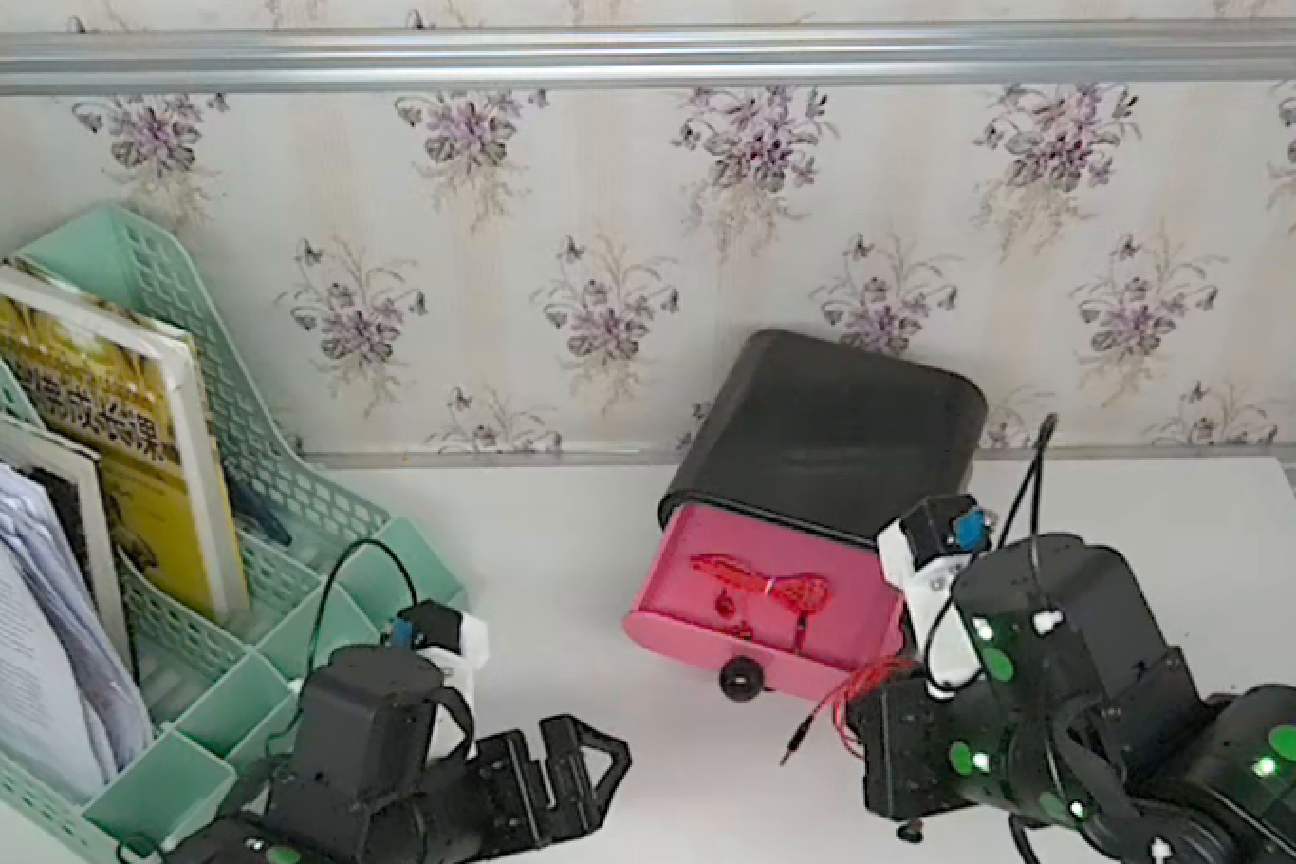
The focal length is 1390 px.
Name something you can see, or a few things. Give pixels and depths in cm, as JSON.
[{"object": "green plastic file organizer", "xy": [321, 597], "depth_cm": 102.7}, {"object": "dark thin book", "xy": [63, 471], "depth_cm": 93.1}, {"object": "yellow book", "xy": [126, 386], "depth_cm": 93.3}]
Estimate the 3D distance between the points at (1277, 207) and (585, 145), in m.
0.546
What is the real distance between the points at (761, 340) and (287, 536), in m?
0.427
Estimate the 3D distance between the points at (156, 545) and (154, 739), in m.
0.180
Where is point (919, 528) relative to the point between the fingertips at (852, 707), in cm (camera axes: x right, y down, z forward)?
1.5, -9.2, -10.0
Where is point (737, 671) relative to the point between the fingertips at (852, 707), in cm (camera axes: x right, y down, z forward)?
-5.0, -1.0, 16.6
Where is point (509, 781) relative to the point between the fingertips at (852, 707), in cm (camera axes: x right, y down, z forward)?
-18.5, 3.9, -0.4
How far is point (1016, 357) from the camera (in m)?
1.217
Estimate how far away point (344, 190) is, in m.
1.066
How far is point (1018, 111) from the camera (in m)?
1.033
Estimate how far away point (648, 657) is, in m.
0.964
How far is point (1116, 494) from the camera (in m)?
1.225
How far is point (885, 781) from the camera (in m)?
0.638
